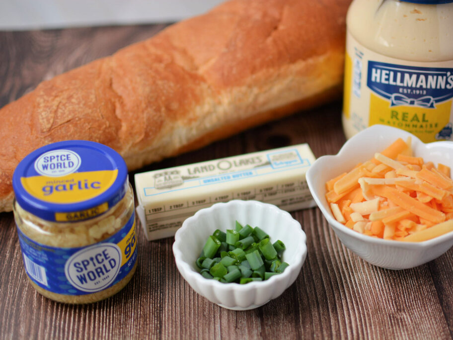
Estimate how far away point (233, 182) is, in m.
0.62
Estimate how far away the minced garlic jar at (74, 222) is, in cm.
54.1
